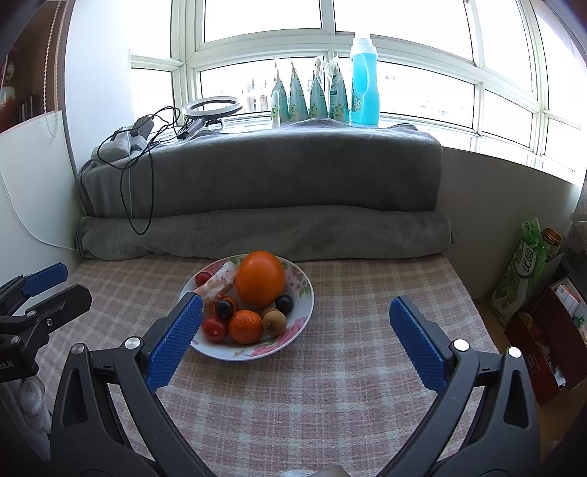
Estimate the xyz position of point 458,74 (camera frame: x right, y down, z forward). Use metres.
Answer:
(0.884, -0.851, 0.752)

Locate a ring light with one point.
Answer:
[213, 106]

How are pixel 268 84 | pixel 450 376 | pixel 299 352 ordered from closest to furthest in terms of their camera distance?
pixel 450 376
pixel 299 352
pixel 268 84

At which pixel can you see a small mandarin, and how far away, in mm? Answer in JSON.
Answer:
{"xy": [246, 327], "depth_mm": 225}

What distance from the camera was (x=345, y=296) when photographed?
30.6 cm

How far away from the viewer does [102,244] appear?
15.10 inches

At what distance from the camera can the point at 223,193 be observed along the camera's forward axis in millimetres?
379

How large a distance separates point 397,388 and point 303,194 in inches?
12.35

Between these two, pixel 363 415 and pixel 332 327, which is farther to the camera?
pixel 332 327

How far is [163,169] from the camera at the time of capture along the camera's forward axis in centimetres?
35.7

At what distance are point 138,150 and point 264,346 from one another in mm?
497

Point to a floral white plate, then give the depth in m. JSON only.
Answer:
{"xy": [299, 294], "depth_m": 0.284}

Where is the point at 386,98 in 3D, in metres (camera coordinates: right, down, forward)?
(0.466, -0.681, 0.943)

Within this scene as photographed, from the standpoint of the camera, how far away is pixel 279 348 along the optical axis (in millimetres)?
207

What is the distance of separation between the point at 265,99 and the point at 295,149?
0.833 metres

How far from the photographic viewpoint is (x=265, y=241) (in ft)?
1.223

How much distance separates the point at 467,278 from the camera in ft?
1.521

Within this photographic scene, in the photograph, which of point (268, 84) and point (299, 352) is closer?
point (299, 352)

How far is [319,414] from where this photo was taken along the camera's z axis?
0.548ft

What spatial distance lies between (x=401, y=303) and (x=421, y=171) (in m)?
0.318
